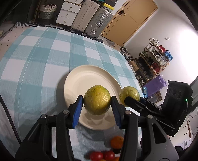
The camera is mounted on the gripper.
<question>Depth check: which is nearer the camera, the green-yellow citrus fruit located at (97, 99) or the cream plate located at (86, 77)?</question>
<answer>The green-yellow citrus fruit</answer>
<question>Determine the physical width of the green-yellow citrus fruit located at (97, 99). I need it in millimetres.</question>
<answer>49 mm</answer>
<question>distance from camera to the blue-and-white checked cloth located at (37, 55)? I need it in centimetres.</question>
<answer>22.3 cm</answer>
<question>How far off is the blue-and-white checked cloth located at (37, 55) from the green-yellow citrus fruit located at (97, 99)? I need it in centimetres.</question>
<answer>28.6 cm</answer>
